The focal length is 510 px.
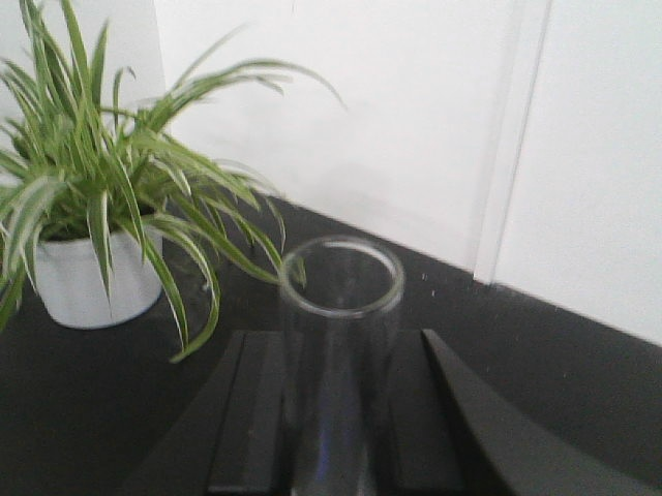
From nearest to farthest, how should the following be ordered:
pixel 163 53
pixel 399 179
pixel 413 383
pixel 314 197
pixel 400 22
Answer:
pixel 413 383 < pixel 400 22 < pixel 399 179 < pixel 314 197 < pixel 163 53

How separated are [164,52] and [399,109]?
0.557m

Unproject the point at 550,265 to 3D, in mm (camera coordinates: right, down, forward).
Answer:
(293, 46, 683)

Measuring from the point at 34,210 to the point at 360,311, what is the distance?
1.434 ft

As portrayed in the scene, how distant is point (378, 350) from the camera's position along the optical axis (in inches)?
3.58

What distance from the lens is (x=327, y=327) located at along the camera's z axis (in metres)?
0.088

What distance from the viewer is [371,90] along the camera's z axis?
0.759 m

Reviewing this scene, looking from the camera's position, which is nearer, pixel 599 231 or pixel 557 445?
pixel 557 445

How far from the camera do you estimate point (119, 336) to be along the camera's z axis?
0.616 m

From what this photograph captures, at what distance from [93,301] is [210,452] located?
0.587 m

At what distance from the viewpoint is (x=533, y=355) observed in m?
0.607

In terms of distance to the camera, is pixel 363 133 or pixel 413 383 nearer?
pixel 413 383

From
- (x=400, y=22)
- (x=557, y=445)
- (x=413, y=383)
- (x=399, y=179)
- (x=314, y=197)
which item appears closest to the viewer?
(x=557, y=445)

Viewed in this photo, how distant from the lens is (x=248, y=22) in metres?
0.865

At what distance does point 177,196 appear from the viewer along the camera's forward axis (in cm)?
60.9

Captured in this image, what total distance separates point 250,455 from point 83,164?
1.778ft

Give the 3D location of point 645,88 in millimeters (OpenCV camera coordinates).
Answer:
(334, -151, 546)

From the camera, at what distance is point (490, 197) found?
0.696m

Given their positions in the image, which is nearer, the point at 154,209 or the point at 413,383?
the point at 413,383

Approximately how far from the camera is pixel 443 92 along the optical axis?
0.689m

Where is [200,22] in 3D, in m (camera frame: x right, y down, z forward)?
(-0.237, -0.382, 0.940)

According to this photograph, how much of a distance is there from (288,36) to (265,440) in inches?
32.16
